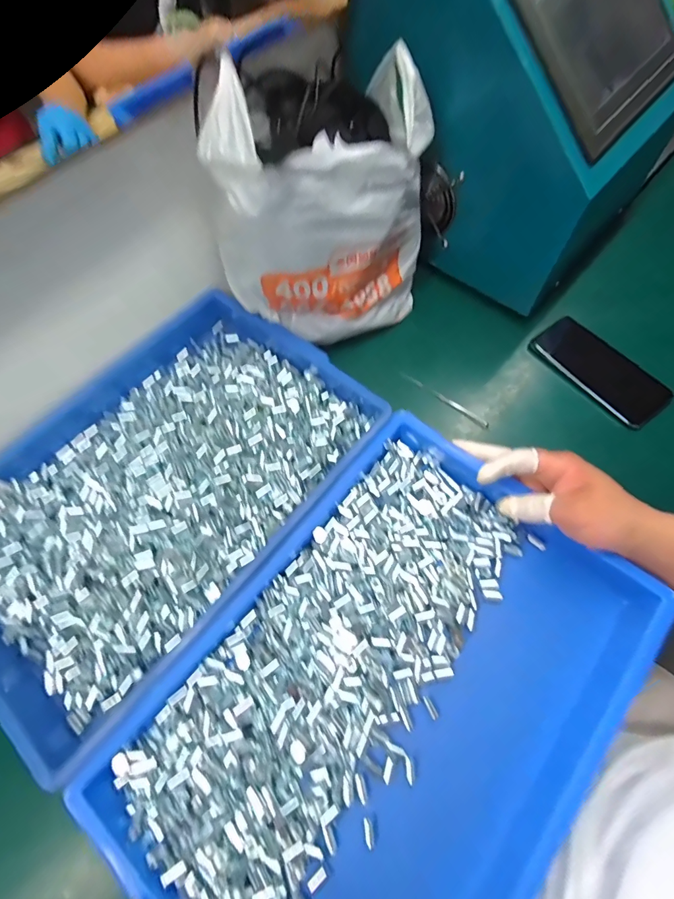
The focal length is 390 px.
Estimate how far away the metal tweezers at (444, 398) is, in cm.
47.1
